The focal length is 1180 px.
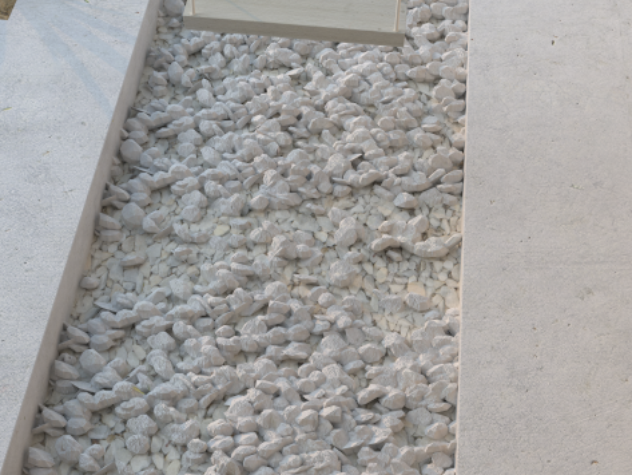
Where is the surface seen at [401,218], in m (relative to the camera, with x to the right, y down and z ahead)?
(0.20, -0.04, 2.77)

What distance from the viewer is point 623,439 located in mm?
2260

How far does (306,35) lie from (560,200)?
70 cm

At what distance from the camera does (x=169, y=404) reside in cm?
235

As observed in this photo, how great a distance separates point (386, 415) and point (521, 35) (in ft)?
4.27

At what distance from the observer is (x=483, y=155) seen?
9.37ft

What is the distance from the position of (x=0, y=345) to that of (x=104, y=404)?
0.76 feet

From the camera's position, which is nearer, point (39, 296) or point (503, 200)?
point (39, 296)

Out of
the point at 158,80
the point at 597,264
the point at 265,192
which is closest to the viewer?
the point at 597,264

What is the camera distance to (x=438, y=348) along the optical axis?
2464 mm

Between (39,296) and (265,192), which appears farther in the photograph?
(265,192)

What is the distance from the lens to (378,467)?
2.23m

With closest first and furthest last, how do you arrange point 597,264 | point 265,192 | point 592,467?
point 592,467
point 597,264
point 265,192

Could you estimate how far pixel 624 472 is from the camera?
220cm

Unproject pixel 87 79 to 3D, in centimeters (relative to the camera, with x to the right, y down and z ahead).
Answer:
(-55, -37, 293)

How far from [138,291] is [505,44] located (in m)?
1.22

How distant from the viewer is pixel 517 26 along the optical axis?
3234 millimetres

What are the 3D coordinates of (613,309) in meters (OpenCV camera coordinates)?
(0.64, 0.15, 2.51)

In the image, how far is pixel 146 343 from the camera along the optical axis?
2.49 m

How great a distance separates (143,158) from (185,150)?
11 cm

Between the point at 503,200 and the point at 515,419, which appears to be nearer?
the point at 515,419

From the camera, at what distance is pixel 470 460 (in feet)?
7.27

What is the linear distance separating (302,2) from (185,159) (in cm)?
50
